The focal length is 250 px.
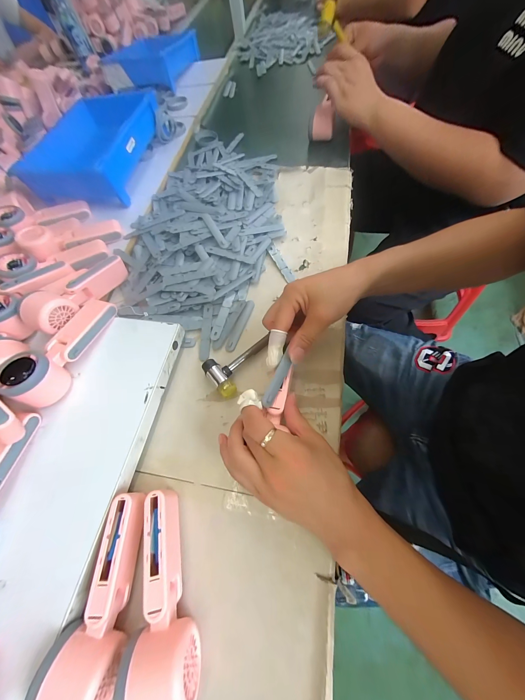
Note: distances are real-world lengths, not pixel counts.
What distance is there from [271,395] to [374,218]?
811 mm

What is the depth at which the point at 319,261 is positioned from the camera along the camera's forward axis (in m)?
0.424

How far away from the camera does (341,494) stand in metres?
0.227

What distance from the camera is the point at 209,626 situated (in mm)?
249

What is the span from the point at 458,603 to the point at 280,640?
0.164 m

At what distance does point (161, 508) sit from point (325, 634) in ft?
0.643

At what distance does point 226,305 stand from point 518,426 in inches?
15.96

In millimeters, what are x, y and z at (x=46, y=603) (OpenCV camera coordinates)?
(-213, 249, 243)

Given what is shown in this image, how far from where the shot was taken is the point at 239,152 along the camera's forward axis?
1.981 ft

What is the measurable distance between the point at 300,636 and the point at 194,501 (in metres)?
0.160

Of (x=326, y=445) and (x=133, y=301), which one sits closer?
(x=326, y=445)

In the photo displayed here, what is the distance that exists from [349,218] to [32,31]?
2016mm

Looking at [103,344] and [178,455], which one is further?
[103,344]

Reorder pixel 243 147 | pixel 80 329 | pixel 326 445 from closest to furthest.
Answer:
pixel 326 445, pixel 80 329, pixel 243 147

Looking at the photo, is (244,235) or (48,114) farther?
(48,114)

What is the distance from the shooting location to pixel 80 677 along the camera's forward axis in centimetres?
20.5

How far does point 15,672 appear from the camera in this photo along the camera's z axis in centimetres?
21.3

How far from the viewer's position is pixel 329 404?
1.074 feet

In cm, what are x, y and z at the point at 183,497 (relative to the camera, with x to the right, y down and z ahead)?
(-9.6, 17.9, 30.0)

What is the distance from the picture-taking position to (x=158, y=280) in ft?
1.392

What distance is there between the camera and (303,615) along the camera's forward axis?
236mm

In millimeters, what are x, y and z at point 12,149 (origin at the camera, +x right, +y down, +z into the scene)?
(-672, -537, 663)

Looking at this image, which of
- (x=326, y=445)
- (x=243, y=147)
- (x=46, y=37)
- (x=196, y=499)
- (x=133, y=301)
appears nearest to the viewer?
(x=326, y=445)
